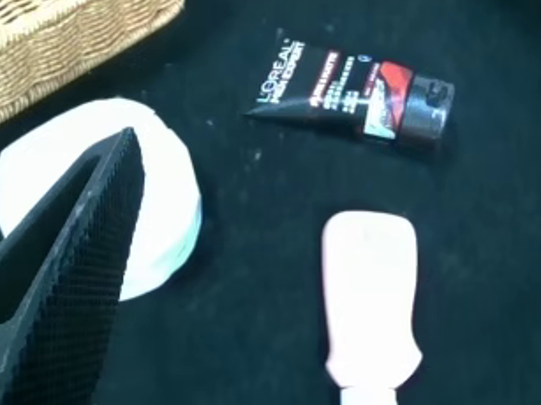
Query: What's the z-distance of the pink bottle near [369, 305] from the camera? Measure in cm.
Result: 30.5 centimeters
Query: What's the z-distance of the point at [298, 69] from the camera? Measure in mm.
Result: 369 millimeters
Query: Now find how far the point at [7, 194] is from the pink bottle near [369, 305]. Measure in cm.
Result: 19.1 centimeters
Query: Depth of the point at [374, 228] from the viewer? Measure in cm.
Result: 32.1 centimeters
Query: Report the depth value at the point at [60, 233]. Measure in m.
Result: 0.092 meters
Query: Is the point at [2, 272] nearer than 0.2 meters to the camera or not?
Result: yep
